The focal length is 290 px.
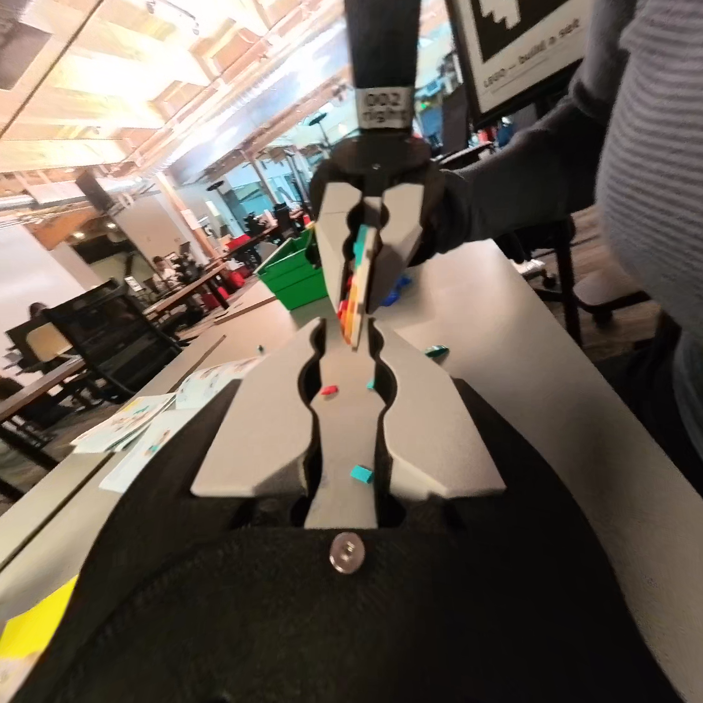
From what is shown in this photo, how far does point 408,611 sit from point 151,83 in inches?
269.92

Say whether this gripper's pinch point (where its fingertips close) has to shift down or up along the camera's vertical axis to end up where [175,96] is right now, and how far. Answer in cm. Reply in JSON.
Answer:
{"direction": "up", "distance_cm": 430.3}

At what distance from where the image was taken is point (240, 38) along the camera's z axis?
4515mm

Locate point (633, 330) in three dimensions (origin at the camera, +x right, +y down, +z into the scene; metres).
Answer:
(1.002, -0.075, 1.046)

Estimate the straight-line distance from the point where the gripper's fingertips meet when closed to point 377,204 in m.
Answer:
0.117

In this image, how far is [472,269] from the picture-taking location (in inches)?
15.48

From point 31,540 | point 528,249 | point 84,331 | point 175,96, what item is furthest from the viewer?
point 175,96

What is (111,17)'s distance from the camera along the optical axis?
3298 mm

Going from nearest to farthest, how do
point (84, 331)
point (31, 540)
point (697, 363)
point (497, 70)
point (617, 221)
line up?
point (617, 221) → point (697, 363) → point (31, 540) → point (497, 70) → point (84, 331)

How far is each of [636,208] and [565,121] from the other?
21.4 cm

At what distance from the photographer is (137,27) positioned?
3.598 m

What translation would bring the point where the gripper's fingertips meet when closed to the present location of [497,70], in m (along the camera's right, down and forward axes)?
(0.261, -0.490, 0.377)

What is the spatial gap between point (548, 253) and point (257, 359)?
1912 mm

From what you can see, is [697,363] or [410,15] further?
[697,363]

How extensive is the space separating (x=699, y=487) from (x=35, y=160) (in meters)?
7.121

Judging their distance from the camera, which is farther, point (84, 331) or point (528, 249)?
point (84, 331)

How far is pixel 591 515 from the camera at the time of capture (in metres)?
0.134

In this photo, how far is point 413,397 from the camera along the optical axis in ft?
0.289

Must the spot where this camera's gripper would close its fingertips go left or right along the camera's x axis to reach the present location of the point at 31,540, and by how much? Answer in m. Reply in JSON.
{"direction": "left", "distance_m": 0.369}

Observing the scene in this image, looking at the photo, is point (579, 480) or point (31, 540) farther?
point (31, 540)

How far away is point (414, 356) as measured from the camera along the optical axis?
10.6 centimetres

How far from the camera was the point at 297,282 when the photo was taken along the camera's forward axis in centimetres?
57.5

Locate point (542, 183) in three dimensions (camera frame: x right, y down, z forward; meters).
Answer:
(0.182, -0.160, 0.281)

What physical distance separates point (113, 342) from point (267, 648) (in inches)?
92.28

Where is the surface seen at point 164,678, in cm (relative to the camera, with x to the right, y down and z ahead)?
(-2.4, 4.2, 3.8)

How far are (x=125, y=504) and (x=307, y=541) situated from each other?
40mm

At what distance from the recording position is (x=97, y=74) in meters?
3.815
